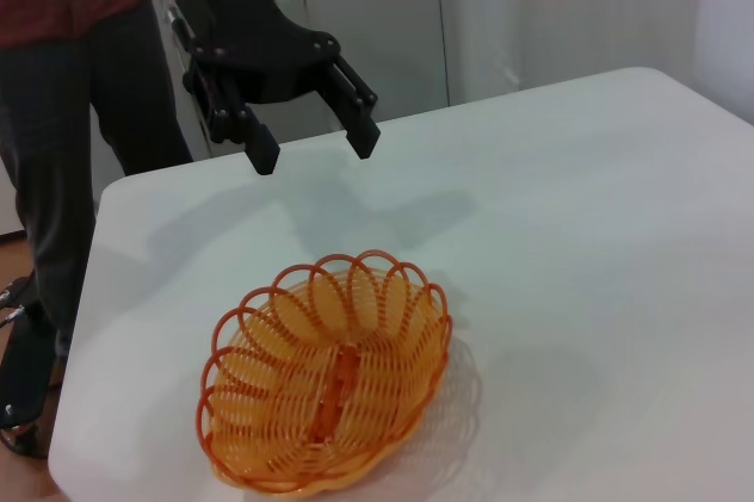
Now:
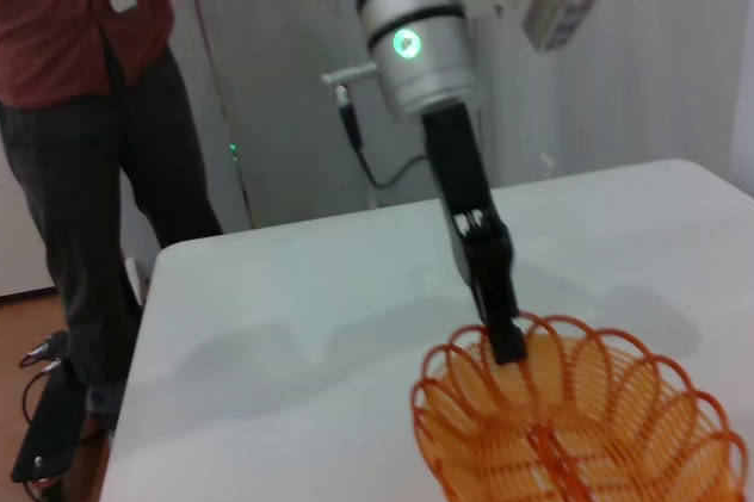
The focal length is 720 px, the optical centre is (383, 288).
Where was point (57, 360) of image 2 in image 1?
[21, 307]
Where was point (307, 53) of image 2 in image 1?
out of view
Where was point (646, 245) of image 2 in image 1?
[607, 156]
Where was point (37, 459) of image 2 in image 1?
[8, 407]
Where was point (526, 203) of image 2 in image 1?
[485, 119]
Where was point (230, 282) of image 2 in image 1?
[178, 216]
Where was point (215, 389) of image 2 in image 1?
[164, 328]
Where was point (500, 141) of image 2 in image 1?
[463, 58]
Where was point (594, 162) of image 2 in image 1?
[558, 75]
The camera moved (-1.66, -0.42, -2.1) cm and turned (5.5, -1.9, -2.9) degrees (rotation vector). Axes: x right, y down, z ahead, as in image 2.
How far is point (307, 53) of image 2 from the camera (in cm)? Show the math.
In image 1: out of view, so can't triangulate
Depth by eye ≈ 169.6 cm
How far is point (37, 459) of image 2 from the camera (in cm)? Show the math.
In image 1: (8, 407)
Lens distortion: small
Corrected for the turn = (8, 407) rotated by (-5.5, 1.9, 2.9) degrees = (24, 458)
Disparity in x = 24 - 37 = -13 px
Pixels from centre = 24 - 383 = -359 px
Depth = (focal length × move right - pixels from centre × move ahead) / disparity = (720 × (-1.66) - (-359) × (-2.1)) / (-13) = (-1195.2 - 753.9) / (-13) = -1949.1 / (-13) = 149.9 cm
